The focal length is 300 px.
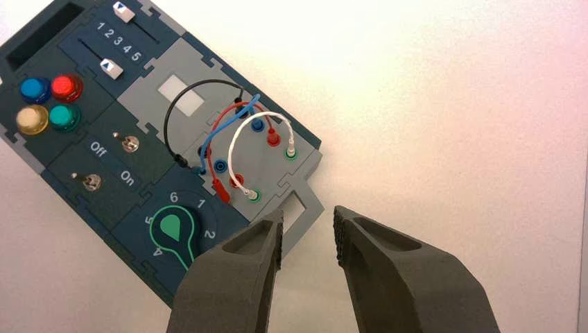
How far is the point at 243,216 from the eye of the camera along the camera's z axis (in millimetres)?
291

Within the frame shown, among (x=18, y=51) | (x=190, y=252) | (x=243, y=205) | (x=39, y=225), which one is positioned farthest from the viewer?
(x=39, y=225)

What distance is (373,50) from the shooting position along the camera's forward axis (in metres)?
0.416

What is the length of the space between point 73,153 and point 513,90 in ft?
1.806

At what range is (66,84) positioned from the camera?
0.310 metres

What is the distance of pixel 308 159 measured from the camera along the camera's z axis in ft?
0.984

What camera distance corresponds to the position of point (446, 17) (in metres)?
0.423

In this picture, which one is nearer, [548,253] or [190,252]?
[190,252]

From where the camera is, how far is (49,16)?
1.105 ft

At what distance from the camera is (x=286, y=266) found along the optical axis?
364mm

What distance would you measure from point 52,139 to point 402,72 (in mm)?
433

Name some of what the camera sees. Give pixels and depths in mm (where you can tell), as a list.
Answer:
- empty red-ringed socket (236, 179)
- red wire (215, 125)
- grey socket panel (267, 167): 299 mm

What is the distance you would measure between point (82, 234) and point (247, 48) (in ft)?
1.091

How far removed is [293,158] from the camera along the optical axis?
0.983ft

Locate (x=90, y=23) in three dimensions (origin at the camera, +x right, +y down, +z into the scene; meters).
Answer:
(-0.227, -0.165, 0.333)

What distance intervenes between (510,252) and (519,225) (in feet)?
0.120

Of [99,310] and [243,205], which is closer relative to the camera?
[243,205]

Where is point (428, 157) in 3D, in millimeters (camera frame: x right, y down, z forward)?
(182, -14, 386)
